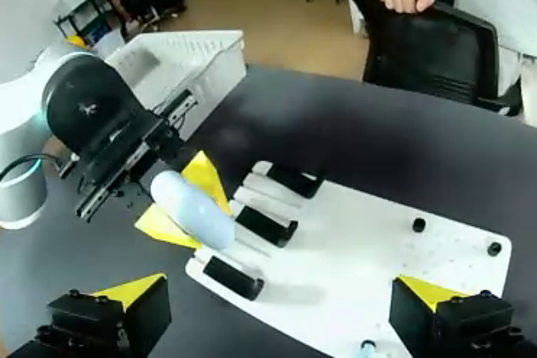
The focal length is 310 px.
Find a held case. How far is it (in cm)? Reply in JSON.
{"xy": [190, 210], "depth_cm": 15.0}
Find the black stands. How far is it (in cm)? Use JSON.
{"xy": [265, 225], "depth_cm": 28.8}
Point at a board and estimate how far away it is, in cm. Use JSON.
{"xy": [351, 271], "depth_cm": 26.4}
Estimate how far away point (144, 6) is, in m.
2.94
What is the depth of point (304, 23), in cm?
216.6
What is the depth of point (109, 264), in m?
0.34
